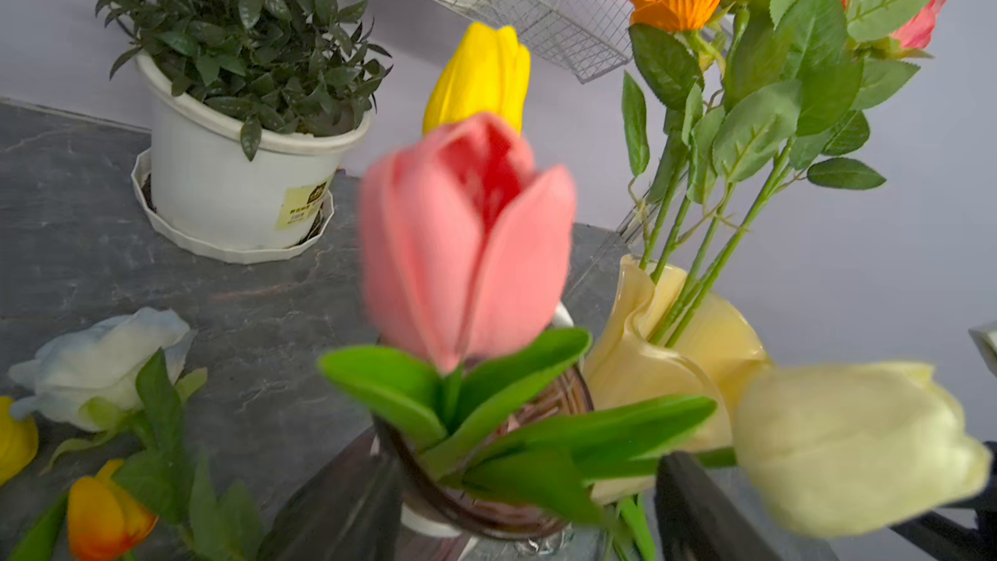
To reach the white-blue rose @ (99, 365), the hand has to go left.
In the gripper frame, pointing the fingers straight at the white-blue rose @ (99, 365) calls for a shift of 23 cm to the left and 8 cm down.
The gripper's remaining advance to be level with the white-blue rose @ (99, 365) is 11 cm.
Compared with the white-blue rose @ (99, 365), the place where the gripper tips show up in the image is lower.
